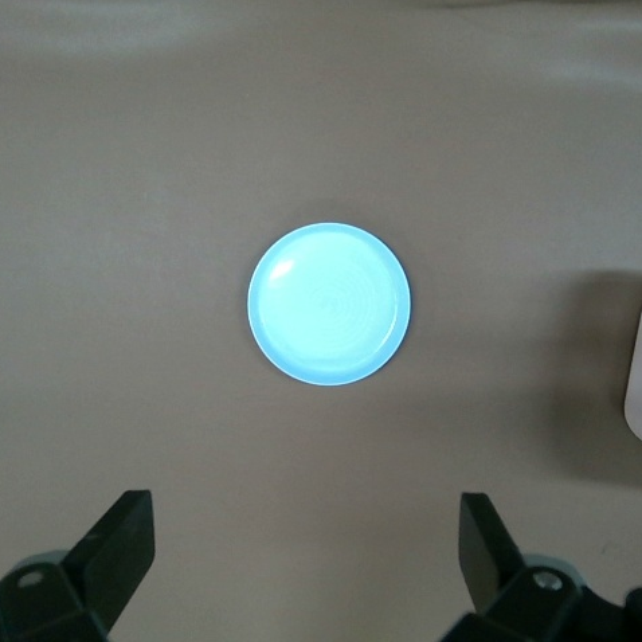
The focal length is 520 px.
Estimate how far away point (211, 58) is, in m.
0.59
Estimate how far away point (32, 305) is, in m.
0.61
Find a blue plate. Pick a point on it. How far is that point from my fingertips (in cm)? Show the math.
Where the fingertips would meet: at (306, 522), depth: about 16.4 cm
Blue plate: at (329, 305), depth: about 60.8 cm
Ahead = object depth - fingertip depth = 60.8 - 16.4 = 44.4 cm
Right of the fingertips: about 0.0 cm
Down from the fingertips: about -8.5 cm
Total distance = sqrt(ahead^2 + right^2 + down^2) = sqrt(44.4^2 + 0.0^2 + (-8.5)^2) = 45.2 cm
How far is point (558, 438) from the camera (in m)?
0.63
